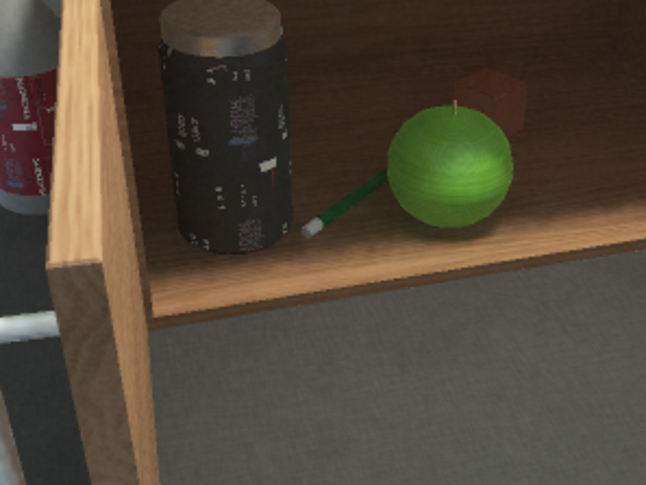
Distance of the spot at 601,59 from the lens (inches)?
34.6 inches

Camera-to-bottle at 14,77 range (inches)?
24.4 inches

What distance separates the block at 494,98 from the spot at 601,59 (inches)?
8.6 inches

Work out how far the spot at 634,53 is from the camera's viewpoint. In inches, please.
33.8 inches

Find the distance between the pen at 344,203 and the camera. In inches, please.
25.7 inches

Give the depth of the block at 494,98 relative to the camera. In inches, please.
28.2 inches

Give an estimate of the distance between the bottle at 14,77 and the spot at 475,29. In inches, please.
16.2 inches

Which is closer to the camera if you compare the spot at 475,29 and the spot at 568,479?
the spot at 568,479

